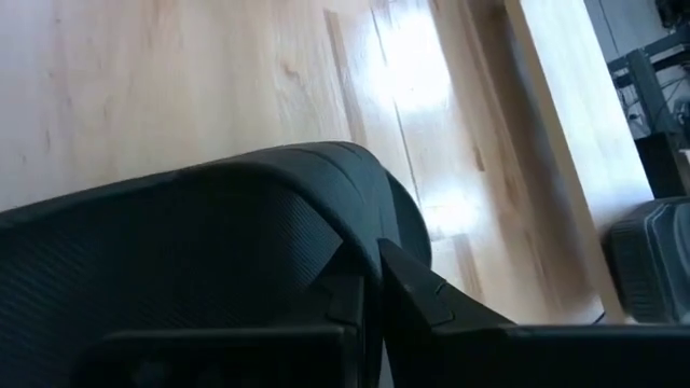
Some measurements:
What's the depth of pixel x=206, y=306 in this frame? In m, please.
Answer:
0.124 metres
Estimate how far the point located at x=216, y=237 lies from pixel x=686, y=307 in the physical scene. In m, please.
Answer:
0.305 metres
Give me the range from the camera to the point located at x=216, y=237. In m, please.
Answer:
0.126 metres
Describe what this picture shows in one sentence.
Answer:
A dark, curved object with a finely ribbed surface is seen up close beside black gripper parts, above a shiny light-wood surface with a pale board and other dark items off to the right.
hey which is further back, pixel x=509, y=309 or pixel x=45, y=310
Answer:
pixel x=509, y=309
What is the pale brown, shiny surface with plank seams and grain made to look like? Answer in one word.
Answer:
Wood
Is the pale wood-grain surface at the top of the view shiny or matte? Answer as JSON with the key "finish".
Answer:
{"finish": "shiny"}
